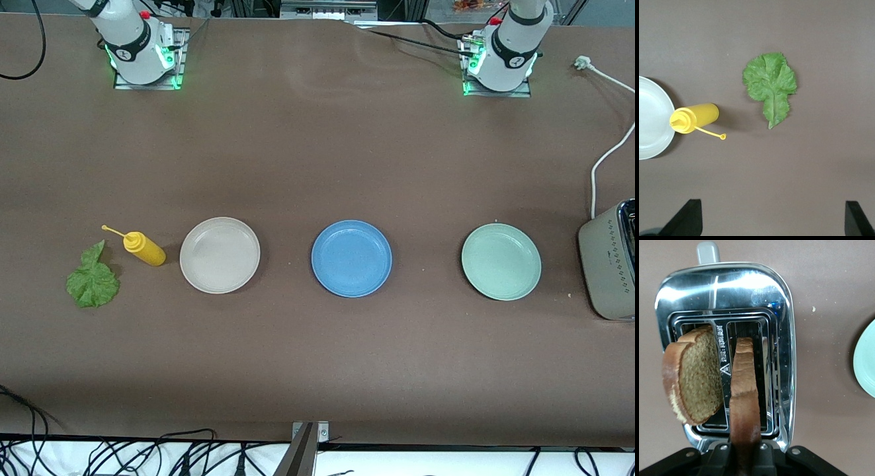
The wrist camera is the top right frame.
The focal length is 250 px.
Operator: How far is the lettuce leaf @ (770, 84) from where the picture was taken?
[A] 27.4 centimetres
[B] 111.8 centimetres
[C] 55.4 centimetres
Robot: C
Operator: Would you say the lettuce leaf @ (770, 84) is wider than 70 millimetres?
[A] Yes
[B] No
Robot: A
